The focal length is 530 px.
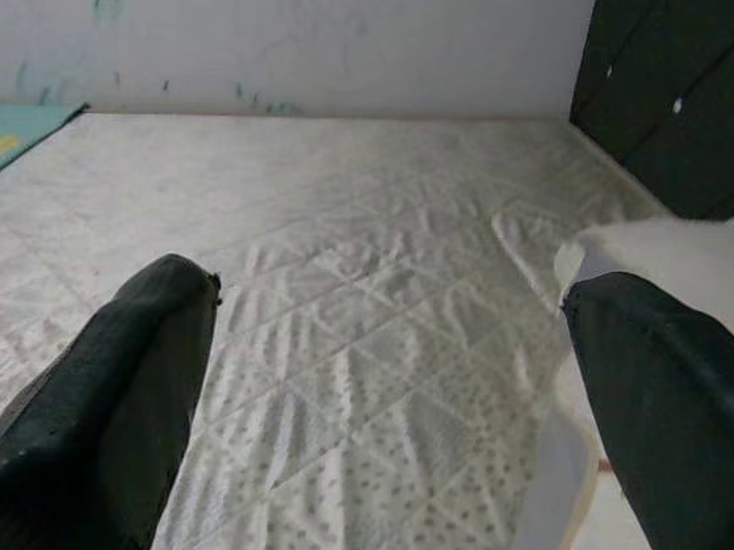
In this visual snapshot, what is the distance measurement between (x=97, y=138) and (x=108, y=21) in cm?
29.7

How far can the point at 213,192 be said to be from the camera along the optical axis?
3.101 ft

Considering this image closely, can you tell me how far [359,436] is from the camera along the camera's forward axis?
0.52 metres

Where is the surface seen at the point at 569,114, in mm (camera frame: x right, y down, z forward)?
(495, -392, 1315)

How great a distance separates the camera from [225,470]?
1.572 ft

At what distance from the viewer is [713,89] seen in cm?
83.4

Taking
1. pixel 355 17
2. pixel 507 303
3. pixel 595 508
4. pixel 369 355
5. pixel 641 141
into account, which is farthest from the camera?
pixel 355 17

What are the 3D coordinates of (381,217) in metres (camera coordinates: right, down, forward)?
(0.024, -0.096, 0.891)

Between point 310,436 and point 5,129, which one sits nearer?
point 310,436

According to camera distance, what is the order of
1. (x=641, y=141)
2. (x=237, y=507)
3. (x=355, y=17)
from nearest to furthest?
1. (x=237, y=507)
2. (x=641, y=141)
3. (x=355, y=17)

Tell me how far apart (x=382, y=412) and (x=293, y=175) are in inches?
23.49

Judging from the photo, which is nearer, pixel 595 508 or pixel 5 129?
pixel 595 508

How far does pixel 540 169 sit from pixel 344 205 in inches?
16.63

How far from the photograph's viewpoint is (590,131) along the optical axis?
3.971ft

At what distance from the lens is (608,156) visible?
3.687ft

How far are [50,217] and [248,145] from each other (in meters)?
0.43

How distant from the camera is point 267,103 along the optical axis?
1309 mm

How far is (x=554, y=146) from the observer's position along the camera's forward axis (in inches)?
46.43

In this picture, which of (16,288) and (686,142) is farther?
(686,142)

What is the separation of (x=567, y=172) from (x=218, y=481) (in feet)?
2.91

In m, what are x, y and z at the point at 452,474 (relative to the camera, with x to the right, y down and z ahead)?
(0.077, 0.180, 0.490)

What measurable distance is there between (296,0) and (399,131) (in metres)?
0.38

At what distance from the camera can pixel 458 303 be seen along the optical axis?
2.316ft
